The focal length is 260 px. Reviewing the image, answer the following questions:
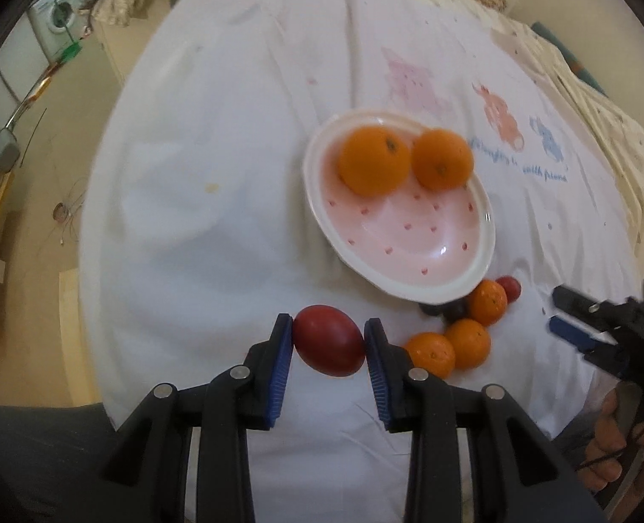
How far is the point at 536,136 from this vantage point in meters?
0.32

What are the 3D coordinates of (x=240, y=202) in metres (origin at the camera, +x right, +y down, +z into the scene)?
(-0.060, -0.043, 0.183)

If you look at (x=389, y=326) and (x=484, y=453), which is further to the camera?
(x=389, y=326)

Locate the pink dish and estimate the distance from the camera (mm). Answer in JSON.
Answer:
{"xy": [490, 241], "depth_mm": 220}

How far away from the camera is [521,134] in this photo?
311 millimetres

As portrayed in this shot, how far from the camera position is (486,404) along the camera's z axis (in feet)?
0.19

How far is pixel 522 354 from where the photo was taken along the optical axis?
0.655ft

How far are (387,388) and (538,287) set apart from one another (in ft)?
0.96

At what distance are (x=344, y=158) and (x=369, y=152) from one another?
0.073 ft

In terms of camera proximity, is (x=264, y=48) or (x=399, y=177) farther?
(x=264, y=48)

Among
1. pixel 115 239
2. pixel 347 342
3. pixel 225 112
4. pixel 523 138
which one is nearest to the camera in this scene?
pixel 347 342

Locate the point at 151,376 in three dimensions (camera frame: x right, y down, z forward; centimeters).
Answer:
(-11.3, 7.6, 13.4)

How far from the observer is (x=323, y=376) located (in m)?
0.17

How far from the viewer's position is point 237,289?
17.1 cm

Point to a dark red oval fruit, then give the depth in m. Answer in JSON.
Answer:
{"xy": [329, 340], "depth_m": 0.107}

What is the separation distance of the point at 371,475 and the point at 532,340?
218mm

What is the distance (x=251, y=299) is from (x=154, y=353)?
0.08 meters

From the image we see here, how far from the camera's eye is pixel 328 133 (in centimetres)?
20.9

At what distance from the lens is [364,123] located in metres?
0.23
